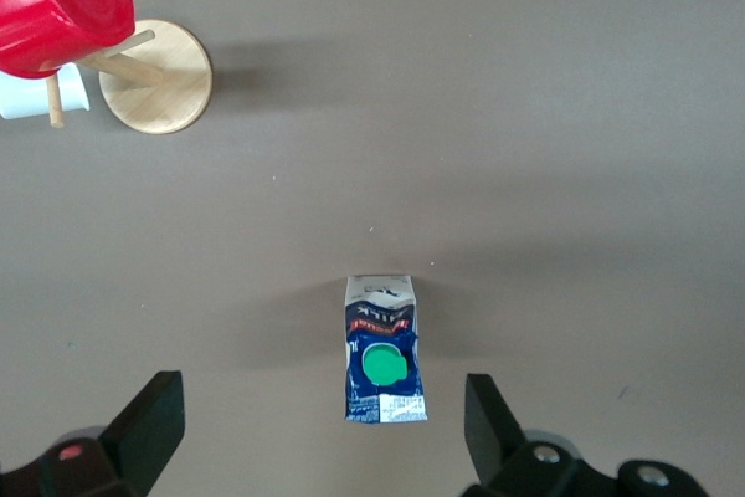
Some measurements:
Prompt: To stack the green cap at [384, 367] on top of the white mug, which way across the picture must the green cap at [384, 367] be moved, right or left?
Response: Left.

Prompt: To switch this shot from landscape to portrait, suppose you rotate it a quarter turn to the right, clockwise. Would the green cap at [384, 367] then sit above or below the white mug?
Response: Below.

